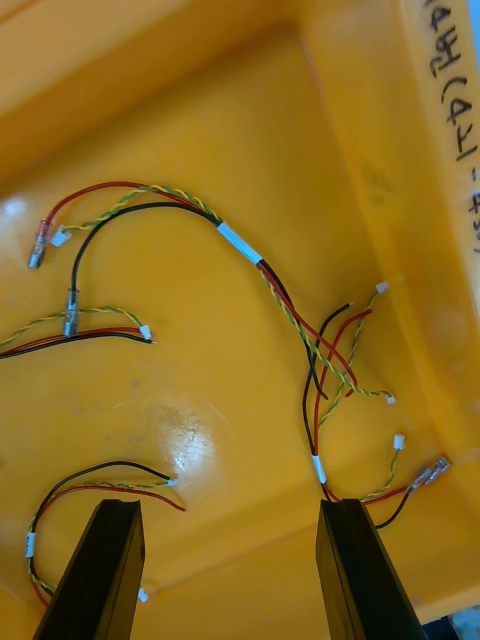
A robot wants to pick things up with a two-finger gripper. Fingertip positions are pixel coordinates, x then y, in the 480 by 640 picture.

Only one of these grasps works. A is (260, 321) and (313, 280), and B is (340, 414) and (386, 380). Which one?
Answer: A

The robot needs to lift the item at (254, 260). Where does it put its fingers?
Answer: [[261, 320], [312, 281]]

